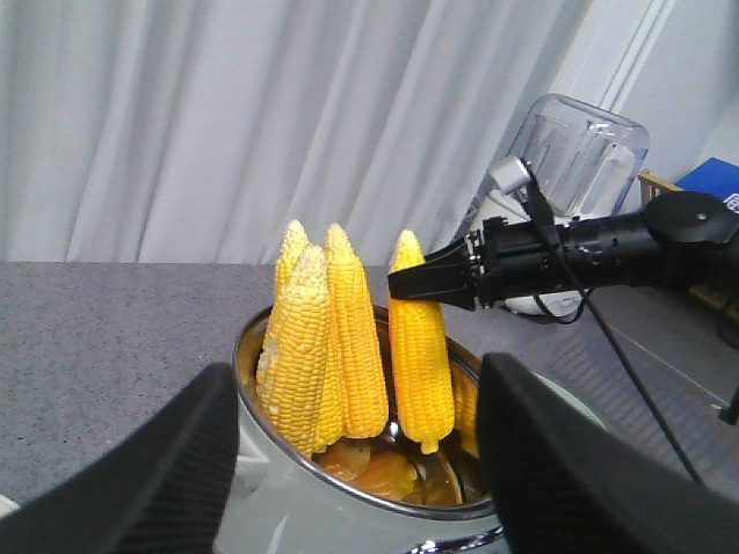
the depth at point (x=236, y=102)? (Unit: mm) Close to 692mm.
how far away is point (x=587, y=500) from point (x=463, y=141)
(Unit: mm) Straight line: 921mm.
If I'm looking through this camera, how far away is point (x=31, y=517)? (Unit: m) It's roughly 0.065m from the lens.
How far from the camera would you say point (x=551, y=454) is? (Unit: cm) Roughly 8.5cm.
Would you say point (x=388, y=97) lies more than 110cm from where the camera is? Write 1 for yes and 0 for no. 0
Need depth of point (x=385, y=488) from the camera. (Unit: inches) Looks like 19.1in.
